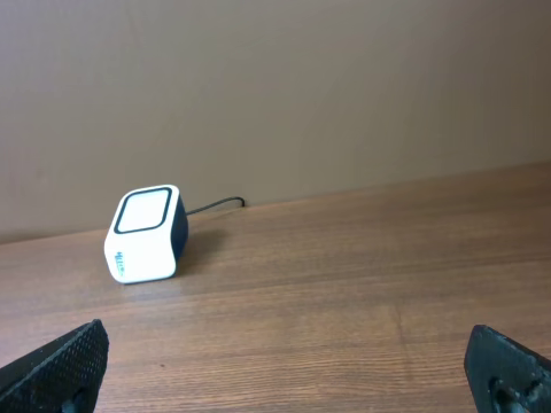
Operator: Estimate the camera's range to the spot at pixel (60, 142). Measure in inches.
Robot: 24.6 in
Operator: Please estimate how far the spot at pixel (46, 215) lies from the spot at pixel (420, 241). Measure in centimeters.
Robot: 64.3 cm
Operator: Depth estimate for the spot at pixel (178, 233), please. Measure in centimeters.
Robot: 52.0 cm
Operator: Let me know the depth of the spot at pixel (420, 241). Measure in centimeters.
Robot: 45.9 cm
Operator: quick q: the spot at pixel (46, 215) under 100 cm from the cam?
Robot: yes
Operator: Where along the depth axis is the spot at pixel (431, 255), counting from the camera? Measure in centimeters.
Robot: 43.1 cm
